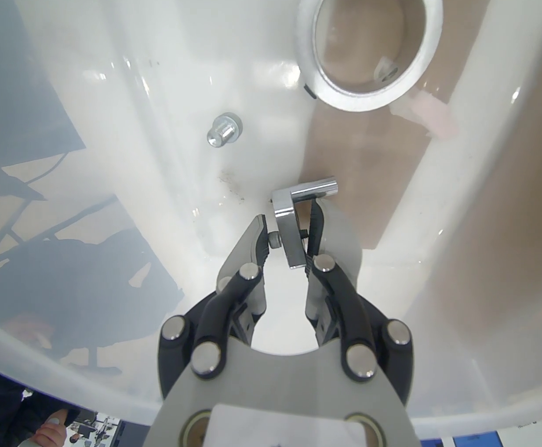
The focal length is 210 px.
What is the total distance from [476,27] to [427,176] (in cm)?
6.7

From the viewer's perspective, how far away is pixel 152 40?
79 millimetres

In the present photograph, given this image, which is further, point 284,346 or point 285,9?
point 284,346

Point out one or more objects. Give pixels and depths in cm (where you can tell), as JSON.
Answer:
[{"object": "broad metal ring", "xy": [366, 50]}, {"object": "short bolt", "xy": [224, 129], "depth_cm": 9.3}, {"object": "L-shaped metal bracket", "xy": [288, 224], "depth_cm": 10.9}]

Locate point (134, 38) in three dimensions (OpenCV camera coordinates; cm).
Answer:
(-5.5, -7.5, 7.8)

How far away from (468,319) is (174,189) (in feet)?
0.642

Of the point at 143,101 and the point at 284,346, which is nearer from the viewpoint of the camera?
the point at 143,101

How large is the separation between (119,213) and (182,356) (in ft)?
0.370

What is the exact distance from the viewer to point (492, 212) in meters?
0.107

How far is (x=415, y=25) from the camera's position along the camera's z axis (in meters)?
0.065

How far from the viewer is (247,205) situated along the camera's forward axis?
131 millimetres

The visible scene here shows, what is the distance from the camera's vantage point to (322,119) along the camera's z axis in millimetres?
95

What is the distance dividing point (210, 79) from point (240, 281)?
0.087 meters

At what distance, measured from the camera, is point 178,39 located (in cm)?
7.9

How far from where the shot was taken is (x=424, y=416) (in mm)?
95

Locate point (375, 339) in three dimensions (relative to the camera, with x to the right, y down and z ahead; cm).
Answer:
(3.5, 3.9, 6.8)

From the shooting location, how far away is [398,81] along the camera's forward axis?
2.83 inches

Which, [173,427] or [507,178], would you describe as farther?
[507,178]
